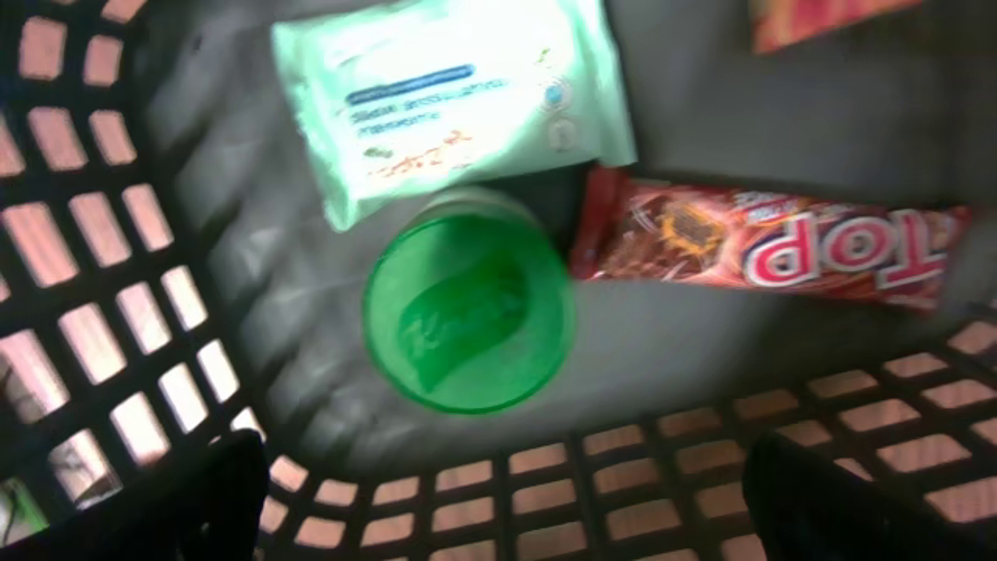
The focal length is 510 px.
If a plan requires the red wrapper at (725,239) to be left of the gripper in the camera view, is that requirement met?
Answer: no
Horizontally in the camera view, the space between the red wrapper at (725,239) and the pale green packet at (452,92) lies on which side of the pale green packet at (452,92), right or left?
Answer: right
